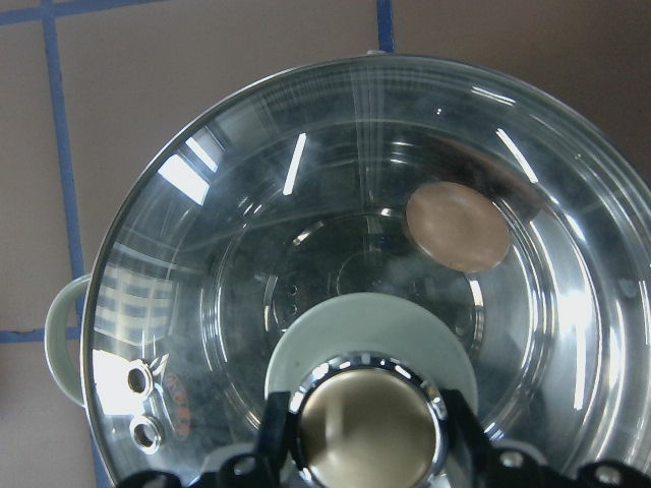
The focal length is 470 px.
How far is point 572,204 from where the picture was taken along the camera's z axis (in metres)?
0.200

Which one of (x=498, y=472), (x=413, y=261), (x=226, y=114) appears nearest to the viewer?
(x=498, y=472)

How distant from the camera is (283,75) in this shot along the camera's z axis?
0.191 meters

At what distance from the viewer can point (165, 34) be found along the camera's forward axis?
1.092ft

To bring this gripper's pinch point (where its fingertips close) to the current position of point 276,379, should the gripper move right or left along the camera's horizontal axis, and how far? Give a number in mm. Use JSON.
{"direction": "left", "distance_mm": 30}

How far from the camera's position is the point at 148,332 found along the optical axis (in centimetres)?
21.7

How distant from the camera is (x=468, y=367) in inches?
6.28

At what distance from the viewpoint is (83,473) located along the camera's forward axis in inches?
14.29

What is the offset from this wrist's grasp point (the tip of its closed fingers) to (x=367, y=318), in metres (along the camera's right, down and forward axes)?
(0.002, -0.033, 0.003)

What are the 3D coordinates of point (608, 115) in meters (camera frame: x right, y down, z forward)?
(0.181, -0.082, 0.306)

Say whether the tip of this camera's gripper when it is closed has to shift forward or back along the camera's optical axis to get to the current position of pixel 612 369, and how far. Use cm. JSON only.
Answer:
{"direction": "forward", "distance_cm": 3.6}

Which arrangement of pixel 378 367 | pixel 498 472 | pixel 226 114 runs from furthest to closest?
1. pixel 226 114
2. pixel 378 367
3. pixel 498 472

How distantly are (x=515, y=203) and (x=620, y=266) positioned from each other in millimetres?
61

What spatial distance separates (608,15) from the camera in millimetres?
302

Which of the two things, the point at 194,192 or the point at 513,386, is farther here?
the point at 513,386

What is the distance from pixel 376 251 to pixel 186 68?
7.39 inches

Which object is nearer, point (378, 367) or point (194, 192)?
point (378, 367)

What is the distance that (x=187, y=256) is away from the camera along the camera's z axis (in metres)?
0.228

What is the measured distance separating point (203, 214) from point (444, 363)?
0.131 m

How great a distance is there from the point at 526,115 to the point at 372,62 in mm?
65

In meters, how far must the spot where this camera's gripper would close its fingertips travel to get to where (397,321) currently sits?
0.034

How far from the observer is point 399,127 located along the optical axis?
8.76 inches

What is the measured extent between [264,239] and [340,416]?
15.5 centimetres

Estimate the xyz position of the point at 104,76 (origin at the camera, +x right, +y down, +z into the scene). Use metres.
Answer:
(-0.165, -0.119, 0.340)

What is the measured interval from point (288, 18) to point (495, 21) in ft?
0.456

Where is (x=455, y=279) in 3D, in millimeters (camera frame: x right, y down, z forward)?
(74, 23, 283)
